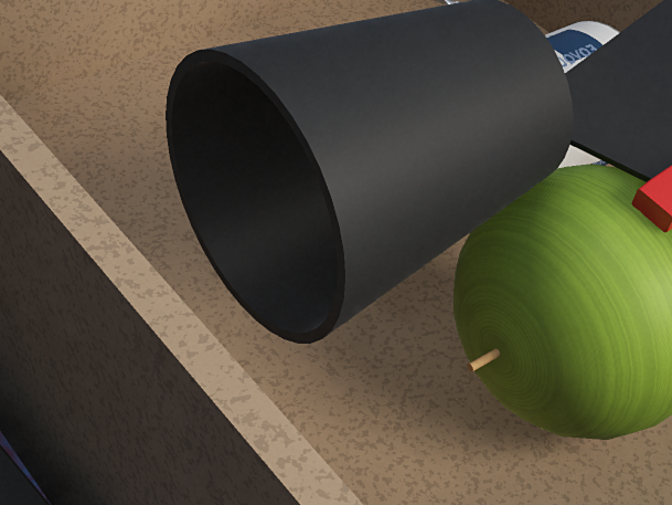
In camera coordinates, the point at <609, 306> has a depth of 32.1 centimetres.
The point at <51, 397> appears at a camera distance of 30.5 centimetres.
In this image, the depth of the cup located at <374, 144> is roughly 28.2 centimetres.
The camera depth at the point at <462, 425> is 37.4 centimetres.
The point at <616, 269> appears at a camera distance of 32.2 centimetres.
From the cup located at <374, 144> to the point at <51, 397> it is 10.1 centimetres.
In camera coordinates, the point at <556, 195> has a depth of 33.8 centimetres.
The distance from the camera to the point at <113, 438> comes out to 27.7 centimetres.
